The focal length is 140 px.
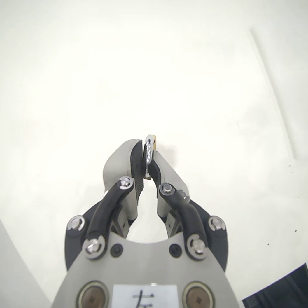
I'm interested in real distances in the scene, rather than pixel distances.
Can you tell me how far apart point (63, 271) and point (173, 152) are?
239 millimetres

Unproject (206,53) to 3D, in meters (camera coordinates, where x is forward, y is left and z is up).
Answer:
(0.179, -0.069, 0.132)

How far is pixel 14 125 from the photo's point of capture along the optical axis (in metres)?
0.175

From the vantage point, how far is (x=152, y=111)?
0.594 ft

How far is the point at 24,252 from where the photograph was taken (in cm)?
18.7

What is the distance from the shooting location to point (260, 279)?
0.671 feet

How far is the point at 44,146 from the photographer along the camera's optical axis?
7.02 inches

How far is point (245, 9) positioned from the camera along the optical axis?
6.99 inches

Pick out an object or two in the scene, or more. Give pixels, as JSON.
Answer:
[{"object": "white sticker", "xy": [144, 296]}]

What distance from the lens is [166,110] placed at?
0.596ft

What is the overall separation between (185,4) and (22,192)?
1.129ft

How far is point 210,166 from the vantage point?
0.616ft

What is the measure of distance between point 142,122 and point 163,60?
85 mm

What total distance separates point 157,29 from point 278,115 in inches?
7.84

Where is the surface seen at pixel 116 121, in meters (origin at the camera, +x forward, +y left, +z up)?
(0.180, 0.049, 0.043)
